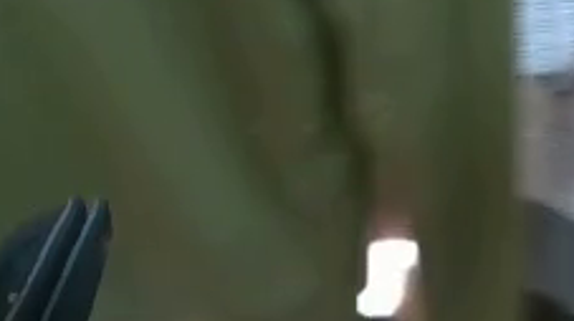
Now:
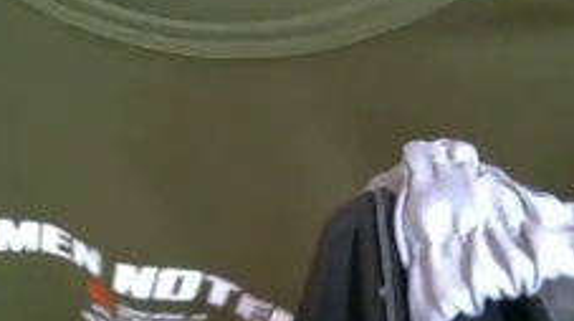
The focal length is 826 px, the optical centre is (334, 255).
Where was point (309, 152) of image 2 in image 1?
out of view
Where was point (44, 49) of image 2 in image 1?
out of view
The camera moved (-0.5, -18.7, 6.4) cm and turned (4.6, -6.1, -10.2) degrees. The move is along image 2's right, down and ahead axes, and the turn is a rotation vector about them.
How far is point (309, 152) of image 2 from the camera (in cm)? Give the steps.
Match in image 1: out of view, so can't triangulate
Depth: about 30.2 cm
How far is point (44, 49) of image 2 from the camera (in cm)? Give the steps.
Match in image 1: out of view, so can't triangulate
Depth: about 31.3 cm
